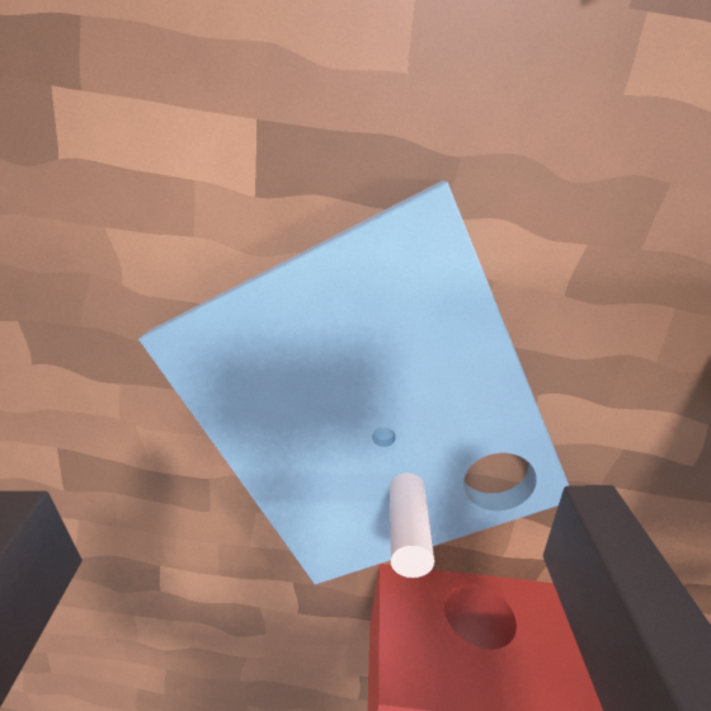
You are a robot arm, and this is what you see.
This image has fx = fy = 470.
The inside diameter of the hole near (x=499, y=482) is 0.025 m.
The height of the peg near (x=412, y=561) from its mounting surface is 0.033 m.
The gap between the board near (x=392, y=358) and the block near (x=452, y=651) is 0.009 m.
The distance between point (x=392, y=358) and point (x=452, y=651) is 0.107 m.
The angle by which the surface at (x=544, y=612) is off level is 90°.
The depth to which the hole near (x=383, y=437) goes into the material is 0.005 m.
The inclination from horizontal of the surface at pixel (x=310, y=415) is 0°.
